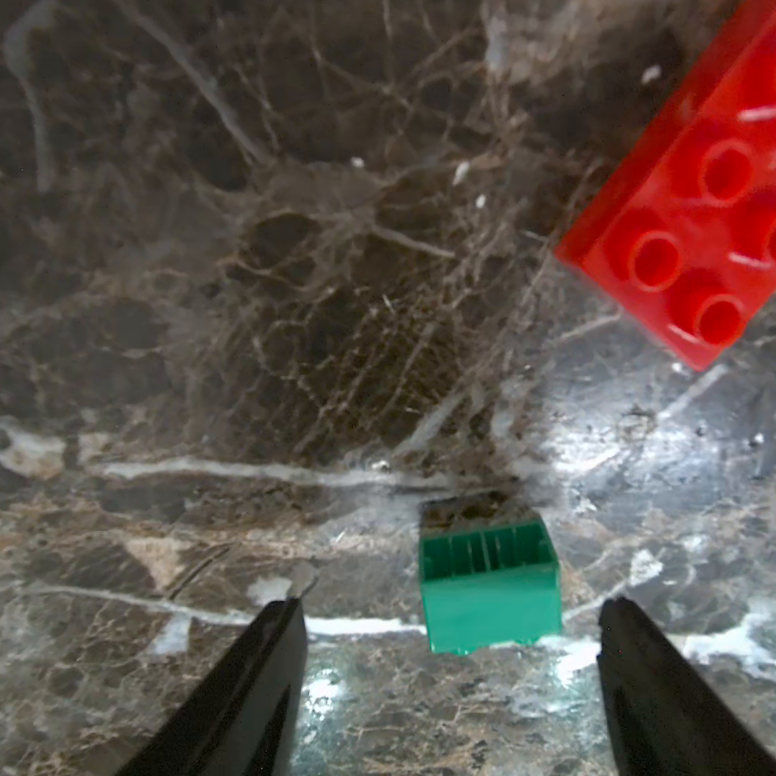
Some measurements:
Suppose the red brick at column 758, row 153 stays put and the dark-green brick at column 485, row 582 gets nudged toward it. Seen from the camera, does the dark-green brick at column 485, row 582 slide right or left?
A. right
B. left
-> A.
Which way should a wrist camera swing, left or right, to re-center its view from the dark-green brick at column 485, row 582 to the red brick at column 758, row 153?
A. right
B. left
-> A.
